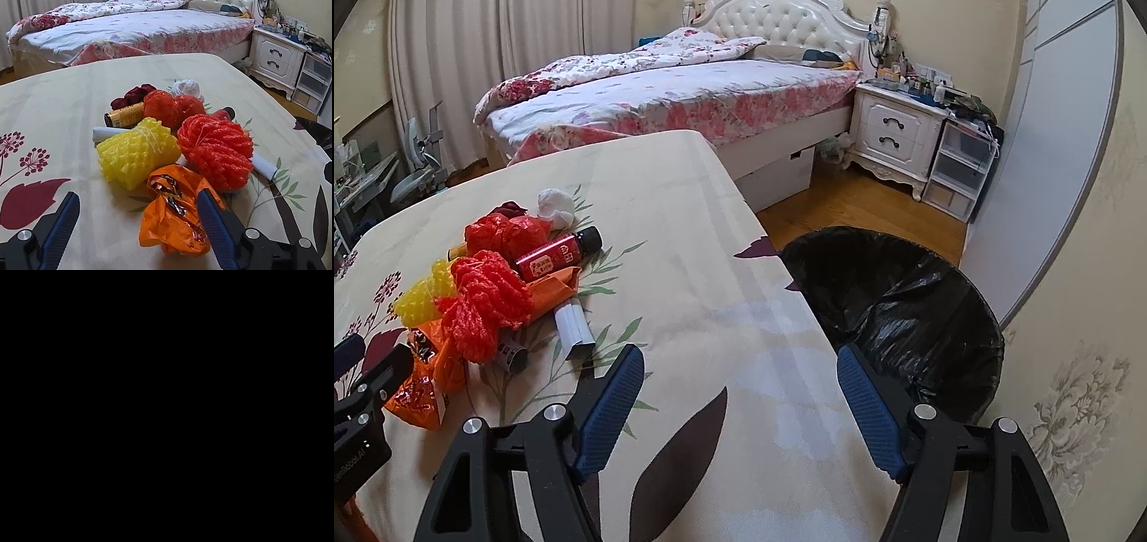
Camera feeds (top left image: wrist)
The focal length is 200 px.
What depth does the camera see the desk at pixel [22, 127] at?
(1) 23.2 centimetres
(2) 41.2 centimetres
1
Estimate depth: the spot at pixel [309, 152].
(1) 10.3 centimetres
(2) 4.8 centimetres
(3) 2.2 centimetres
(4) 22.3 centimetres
4
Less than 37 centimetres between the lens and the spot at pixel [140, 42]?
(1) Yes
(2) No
2
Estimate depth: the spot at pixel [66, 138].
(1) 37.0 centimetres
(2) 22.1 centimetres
2
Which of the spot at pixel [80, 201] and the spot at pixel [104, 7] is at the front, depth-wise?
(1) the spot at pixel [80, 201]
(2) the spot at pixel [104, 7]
1
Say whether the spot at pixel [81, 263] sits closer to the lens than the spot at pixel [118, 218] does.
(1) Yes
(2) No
1
